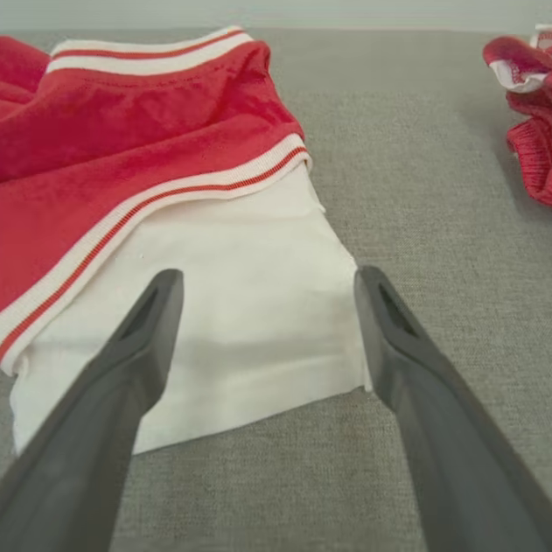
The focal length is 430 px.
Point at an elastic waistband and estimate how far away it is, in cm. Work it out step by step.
Location: (126, 59)
Edge pixels: (51, 62), (237, 46)
Size in the image = sqrt((237 - 51)**2 + (62 - 46)**2) = 187 px
True size ~ 7.9 cm
Depth = focal length * true size / size in the image = 430 * 7.9 / 187 = 18.2 cm
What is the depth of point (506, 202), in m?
0.225
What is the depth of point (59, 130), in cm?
16.6
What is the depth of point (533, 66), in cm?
22.4
